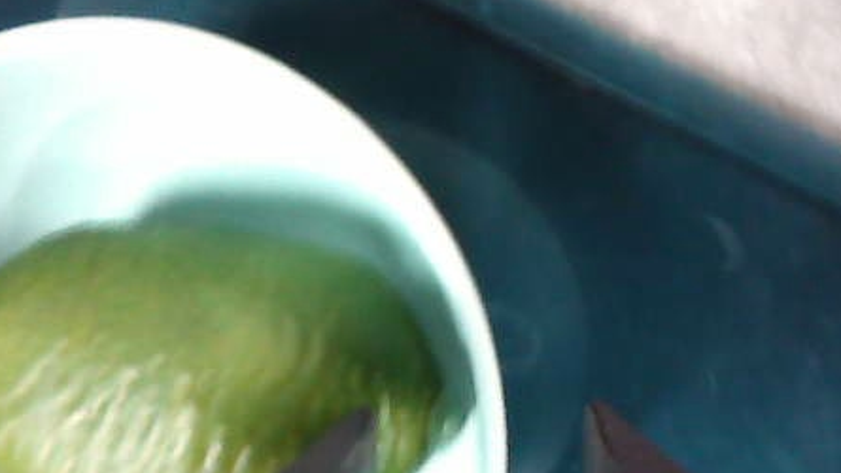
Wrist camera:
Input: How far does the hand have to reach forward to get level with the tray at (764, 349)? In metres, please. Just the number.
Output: 0.039
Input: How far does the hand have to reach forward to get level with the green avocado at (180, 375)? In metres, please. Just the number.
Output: 0.009
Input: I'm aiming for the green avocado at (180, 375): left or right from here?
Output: left
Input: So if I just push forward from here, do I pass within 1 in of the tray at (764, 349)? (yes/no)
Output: No.
